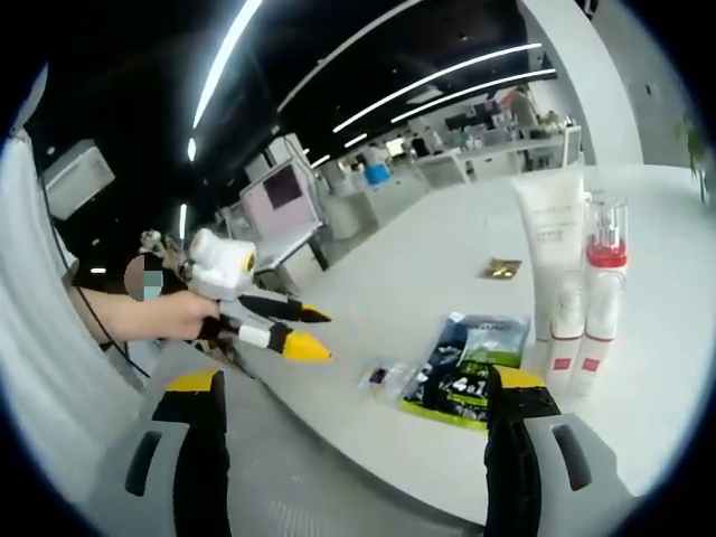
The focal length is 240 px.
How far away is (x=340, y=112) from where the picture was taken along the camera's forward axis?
3.958 metres

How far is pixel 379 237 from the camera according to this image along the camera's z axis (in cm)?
83.8

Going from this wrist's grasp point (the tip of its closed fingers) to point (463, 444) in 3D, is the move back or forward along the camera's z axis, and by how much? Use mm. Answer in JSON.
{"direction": "forward", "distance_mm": 26}

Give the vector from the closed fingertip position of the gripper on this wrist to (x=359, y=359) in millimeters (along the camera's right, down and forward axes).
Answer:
(-4, 77, 202)

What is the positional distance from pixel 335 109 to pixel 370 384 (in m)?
4.828

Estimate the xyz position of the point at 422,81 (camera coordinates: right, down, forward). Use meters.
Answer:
(1.287, -3.571, 3.312)

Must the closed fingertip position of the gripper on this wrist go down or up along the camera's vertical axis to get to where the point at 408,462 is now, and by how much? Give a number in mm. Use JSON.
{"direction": "down", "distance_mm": 123}

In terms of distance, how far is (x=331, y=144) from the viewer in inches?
181.52

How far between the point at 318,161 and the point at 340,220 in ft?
6.551

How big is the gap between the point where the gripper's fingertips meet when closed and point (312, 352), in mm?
135

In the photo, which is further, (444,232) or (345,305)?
(444,232)

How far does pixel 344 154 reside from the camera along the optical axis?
472.4 cm

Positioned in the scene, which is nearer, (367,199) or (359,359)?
(359,359)

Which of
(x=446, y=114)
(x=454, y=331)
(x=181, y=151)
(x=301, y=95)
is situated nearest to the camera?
(x=454, y=331)

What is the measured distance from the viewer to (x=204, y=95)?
61.43 inches

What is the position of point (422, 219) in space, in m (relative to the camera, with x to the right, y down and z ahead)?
(0.244, -0.178, 0.816)

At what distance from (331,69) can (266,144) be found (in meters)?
3.392

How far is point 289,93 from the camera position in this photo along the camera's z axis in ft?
9.343

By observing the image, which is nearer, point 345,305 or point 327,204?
point 345,305

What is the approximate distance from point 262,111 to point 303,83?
3227mm

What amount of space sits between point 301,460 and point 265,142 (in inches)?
28.03

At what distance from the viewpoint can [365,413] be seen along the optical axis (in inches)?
9.36

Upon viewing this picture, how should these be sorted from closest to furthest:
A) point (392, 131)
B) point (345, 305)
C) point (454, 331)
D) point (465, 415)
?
1. point (465, 415)
2. point (454, 331)
3. point (345, 305)
4. point (392, 131)

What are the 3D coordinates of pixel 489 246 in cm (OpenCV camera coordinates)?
(28.5, -4.8, 44.3)

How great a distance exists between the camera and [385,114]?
4.077 m

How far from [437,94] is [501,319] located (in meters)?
5.039

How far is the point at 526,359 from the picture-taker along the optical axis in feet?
0.630
